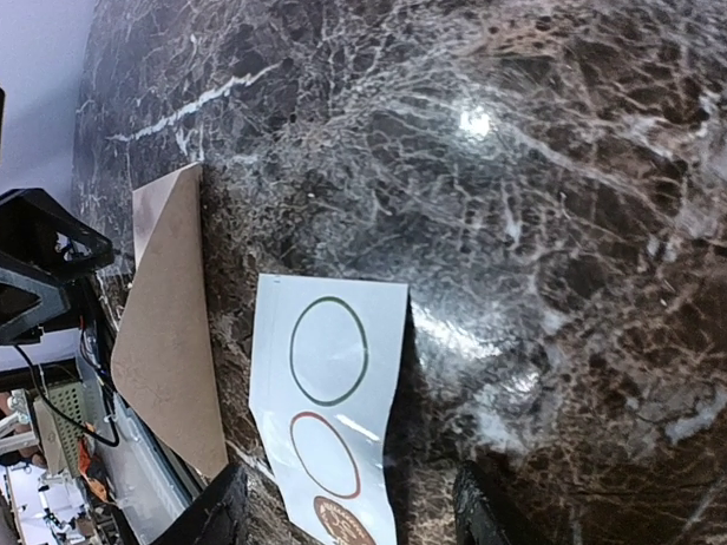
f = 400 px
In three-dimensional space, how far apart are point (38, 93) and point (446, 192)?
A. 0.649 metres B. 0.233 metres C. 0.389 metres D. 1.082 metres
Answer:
A
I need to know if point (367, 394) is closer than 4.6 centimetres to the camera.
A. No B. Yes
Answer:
A
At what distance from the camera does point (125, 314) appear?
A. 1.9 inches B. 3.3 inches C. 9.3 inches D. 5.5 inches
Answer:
D
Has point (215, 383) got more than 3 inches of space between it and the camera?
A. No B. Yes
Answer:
B
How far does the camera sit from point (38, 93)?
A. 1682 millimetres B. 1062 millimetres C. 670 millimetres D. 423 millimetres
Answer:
D
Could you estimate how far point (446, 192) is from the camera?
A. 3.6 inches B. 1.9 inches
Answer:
A
